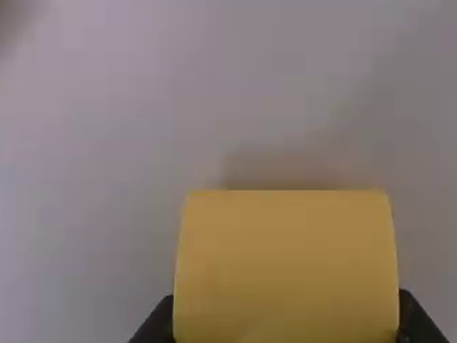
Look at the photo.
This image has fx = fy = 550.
If the end effector should aim straight at the yellow block at <288, 274>, what in-plane move is needed? A rough figure will do. Answer in a sentence. The gripper is lined up with the yellow block at <288, 274> once it moves 0 cm to the left and 2 cm up.
Along the viewing direction, how far away is the yellow block at <288, 274>? A rough figure will do. Answer in a sentence. Relative to the camera, the yellow block at <288, 274> sits at a depth of 8 cm.
